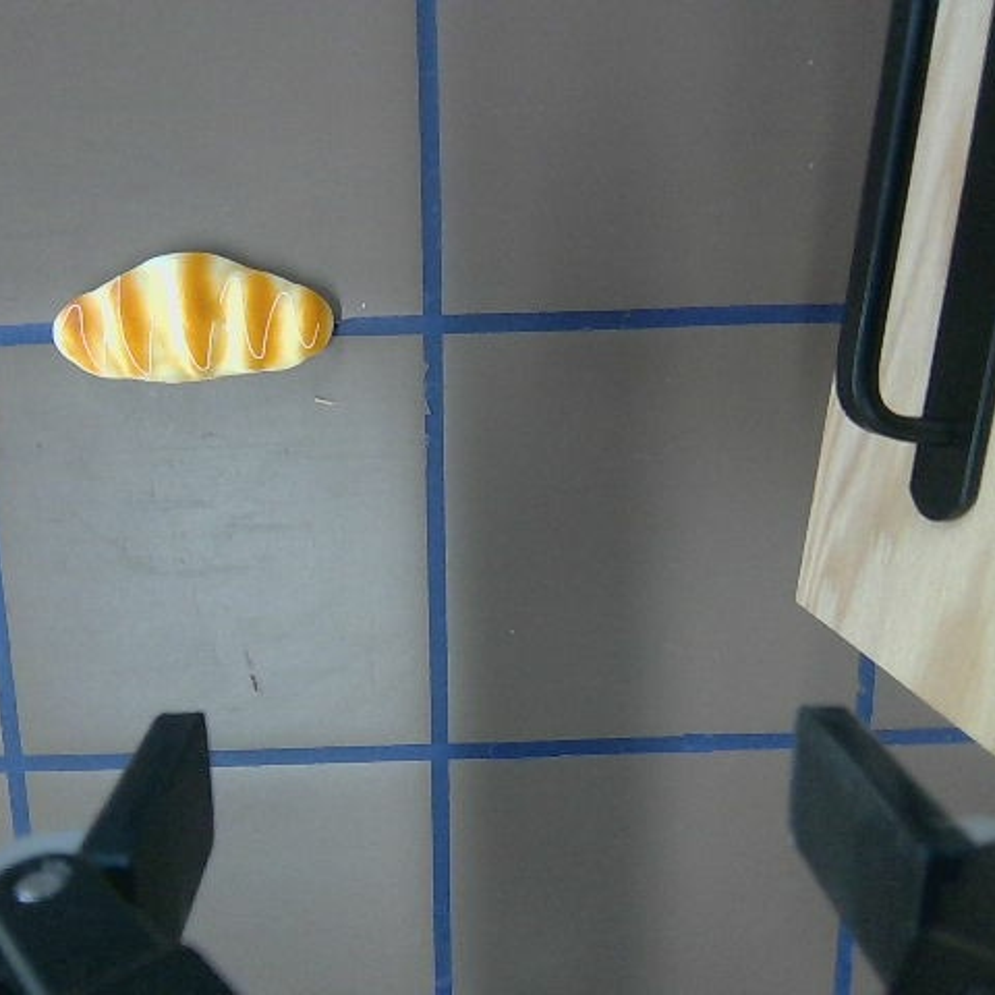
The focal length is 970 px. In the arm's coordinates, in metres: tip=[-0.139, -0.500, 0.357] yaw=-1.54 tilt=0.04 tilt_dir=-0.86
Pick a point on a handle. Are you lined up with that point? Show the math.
Handle: at (950, 430)
Spot straight below the gripper: (447, 445)
Gap right in the picture ≈ 0.146 m
Gap up in the picture ≈ 0.031 m
Picture right, in the arm's axes = (cos(yaw), sin(yaw)) = (cos(-1.54), sin(-1.54)) = (0.031, -1.000)
Picture up, in the arm's axes = (-sin(yaw), cos(yaw)) = (1.000, 0.031)
Move = gap right * picture right + gap up * picture up = 0.146 * (0.031, -1.000) + 0.031 * (1.000, 0.031) = (0.036, -0.145) m
New position = tip + move = (-0.139, -0.500) + (0.036, -0.145) = (-0.103, -0.645) m
Distance to move = sqrt(0.036^2 + (-0.145)^2) = 0.149 m
Lined up (within 0.02 m)? 0.149 >= 0.02, so no
